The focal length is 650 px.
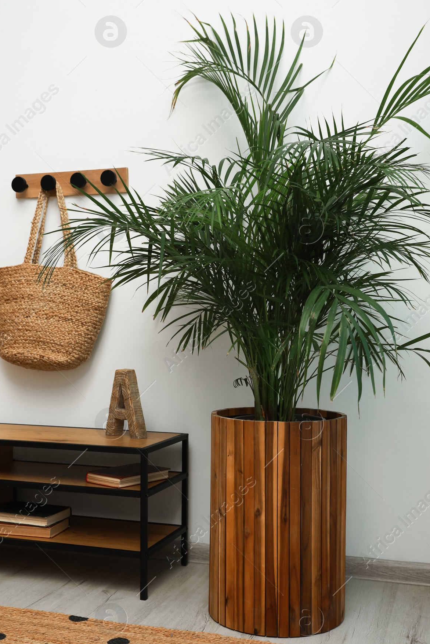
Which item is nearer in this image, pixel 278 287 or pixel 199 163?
pixel 278 287

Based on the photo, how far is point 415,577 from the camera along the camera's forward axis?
2.25m

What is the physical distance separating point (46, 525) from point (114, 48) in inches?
73.0

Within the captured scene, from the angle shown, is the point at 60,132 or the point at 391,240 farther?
the point at 60,132

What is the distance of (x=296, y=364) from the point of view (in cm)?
181

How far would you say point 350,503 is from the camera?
7.63 ft

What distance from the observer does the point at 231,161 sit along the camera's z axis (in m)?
2.37

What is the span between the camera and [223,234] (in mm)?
1740

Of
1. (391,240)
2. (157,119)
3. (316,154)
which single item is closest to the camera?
(316,154)

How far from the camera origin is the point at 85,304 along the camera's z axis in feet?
8.36

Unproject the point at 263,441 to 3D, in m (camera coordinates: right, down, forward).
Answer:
(0.13, 0.33, 1.79)

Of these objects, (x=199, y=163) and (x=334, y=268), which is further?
(x=199, y=163)

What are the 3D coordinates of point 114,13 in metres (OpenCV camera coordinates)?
(-0.41, -1.24, 2.63)

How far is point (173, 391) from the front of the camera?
99.1 inches

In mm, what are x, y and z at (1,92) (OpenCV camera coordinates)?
(-916, -985, 2798)

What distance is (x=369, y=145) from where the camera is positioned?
2.31 m

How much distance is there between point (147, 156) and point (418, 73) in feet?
3.39

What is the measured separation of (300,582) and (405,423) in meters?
0.74

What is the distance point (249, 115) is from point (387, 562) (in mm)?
1638

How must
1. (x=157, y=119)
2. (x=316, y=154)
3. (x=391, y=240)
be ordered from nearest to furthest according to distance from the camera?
(x=316, y=154), (x=391, y=240), (x=157, y=119)

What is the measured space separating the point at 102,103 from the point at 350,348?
4.60ft

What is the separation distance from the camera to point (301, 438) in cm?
178

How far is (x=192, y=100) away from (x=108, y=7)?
57 cm
